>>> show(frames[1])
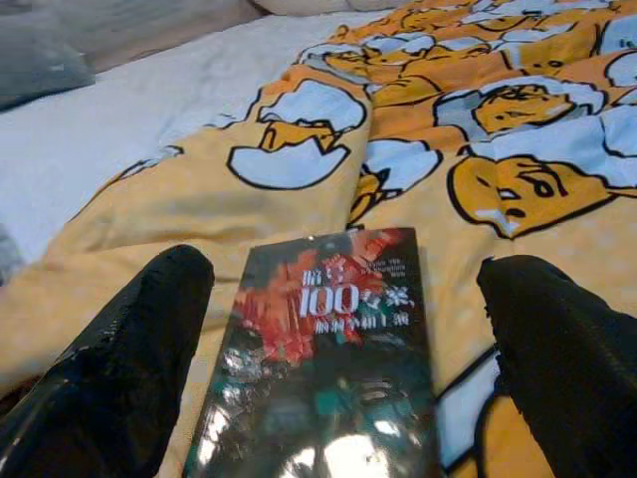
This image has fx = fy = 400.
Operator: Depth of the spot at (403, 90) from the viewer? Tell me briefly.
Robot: Looks like 577 millimeters.
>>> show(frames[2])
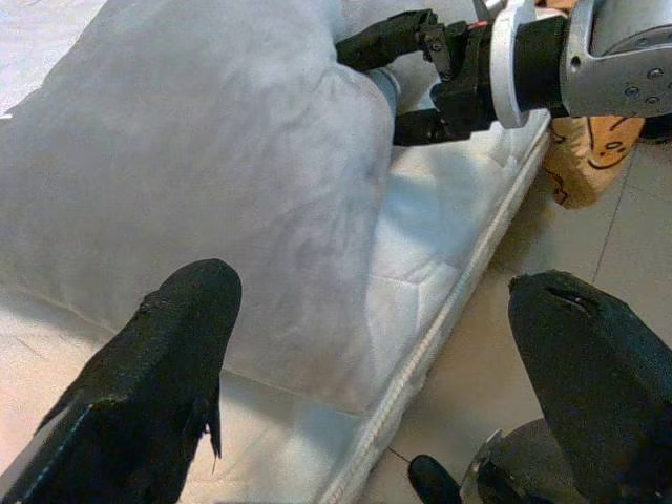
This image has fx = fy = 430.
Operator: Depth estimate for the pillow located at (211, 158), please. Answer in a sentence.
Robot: The camera is 191 millimeters from the pillow located at (211, 158).
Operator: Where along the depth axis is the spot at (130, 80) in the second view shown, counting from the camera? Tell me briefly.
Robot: 205 millimeters or so.
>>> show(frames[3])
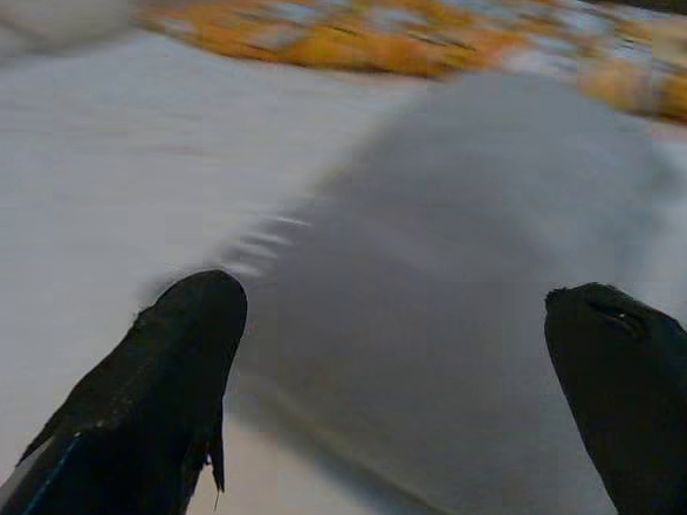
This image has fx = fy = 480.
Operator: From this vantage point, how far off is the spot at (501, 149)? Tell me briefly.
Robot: Somewhere near 269 millimeters.
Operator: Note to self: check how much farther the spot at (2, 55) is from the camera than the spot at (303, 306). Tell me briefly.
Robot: Around 604 millimeters, I think.
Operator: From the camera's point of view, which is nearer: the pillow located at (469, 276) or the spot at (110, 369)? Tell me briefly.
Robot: Looks like the spot at (110, 369).
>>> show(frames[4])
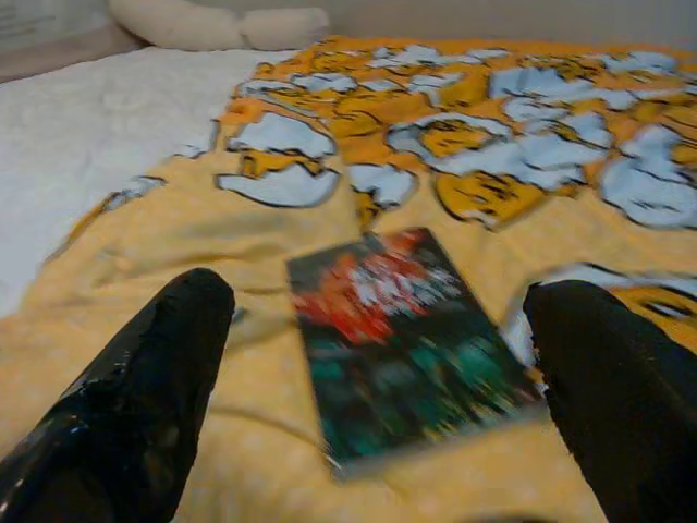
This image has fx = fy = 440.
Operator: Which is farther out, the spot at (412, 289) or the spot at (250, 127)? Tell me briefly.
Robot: The spot at (250, 127).
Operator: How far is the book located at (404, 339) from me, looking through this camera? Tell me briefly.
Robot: Estimated at 321 millimeters.
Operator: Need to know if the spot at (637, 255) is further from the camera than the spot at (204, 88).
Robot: Nope.
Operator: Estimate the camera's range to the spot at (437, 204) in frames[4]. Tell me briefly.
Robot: Estimated at 469 millimeters.
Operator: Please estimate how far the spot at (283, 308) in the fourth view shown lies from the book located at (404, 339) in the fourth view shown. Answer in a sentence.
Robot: I get 102 millimeters.
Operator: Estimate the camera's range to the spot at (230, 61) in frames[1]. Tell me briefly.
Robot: Depth: 1049 millimeters.
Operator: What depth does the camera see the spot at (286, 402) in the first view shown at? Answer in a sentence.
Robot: Its depth is about 233 millimeters.
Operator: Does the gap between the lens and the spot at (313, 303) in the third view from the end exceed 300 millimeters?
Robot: Nope.
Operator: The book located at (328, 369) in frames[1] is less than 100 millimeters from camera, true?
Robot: Nope.
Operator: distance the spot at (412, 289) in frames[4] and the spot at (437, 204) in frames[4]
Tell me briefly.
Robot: Roughly 145 millimeters in a straight line.
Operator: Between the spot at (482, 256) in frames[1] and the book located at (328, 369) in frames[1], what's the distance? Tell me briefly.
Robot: About 140 millimeters, straight-line.
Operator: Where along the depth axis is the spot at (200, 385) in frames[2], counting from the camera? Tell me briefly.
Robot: 77 millimeters or so.
